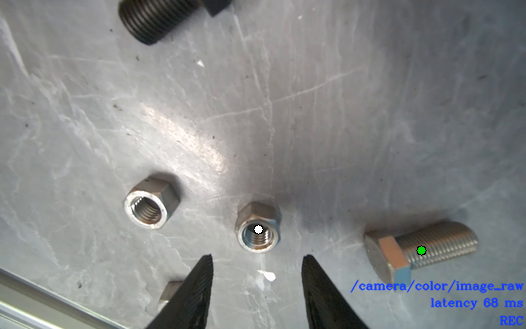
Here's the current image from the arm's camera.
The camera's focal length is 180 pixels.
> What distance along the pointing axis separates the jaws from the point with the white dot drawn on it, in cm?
around 1.7 centimeters
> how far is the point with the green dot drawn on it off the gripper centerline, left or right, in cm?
right: 8.7 centimeters
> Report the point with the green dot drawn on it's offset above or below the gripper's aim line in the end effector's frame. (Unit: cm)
up: 0.4 centimeters
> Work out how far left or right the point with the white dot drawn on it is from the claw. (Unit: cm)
right: 0.2 centimeters
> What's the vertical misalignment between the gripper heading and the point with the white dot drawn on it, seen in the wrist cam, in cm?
up: 0.5 centimeters
